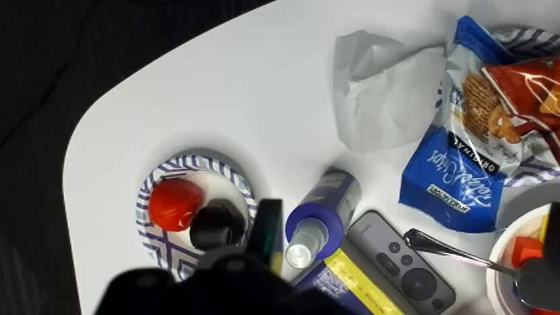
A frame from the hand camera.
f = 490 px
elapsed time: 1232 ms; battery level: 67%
[request] Need depth of the grey remote near (403, 264) from the camera. Report lengths in inches. A rough figure will do. Number only.
[reply] 21
[request] Estimate the distance from the camera to the purple spray bottle near (323, 215). Report lengths in inches. A rough figure will do. Number only.
[reply] 16
[request] Which one's nearer, the spot at (203, 60) or the spot at (331, 233)?
[reply] spot at (331, 233)
[request] How far away from the viewer does the bowl near (494, 288) sit? Report lengths in inches. A rough figure will do. Number only.
[reply] 18
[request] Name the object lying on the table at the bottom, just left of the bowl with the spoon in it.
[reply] a grey remote control
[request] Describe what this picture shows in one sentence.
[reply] A white table seen from above holds patterned bowls, snack packets, a bottle, a remote and other small items, with a dark gripper at the bottom edge.
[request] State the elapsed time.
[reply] The elapsed time is 1232 ms.
